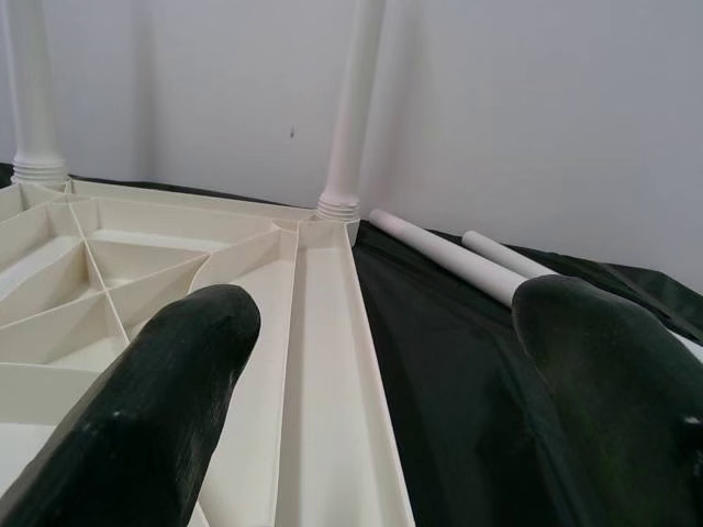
Tell me the distance from the viewpoint to the spot at pixel (x=197, y=367). Use centimeters.
Answer: 6.9 cm
Compared with the spot at pixel (x=526, y=326), is the spot at pixel (x=319, y=412) closer to the camera? (yes/no)
Answer: no
Please tell me whether the spot at pixel (x=42, y=352) or the spot at pixel (x=31, y=197) is farther from the camera.
Answer: the spot at pixel (x=31, y=197)
Estimate the camera's range to the spot at pixel (x=332, y=370). Use centimeters.
Answer: 27.1 cm
What's the range from the camera to the spot at pixel (x=168, y=378) (centimeters)?
Answer: 6.3 cm
how far the spot at pixel (x=31, y=197) from the spot at pixel (x=526, y=326)
Use centimeters.
Answer: 51.1 cm
Taking depth into account, what's the distance between the spot at pixel (x=319, y=412) and the spot at pixel (x=168, y=378) (centimeters)?
Answer: 18.1 cm
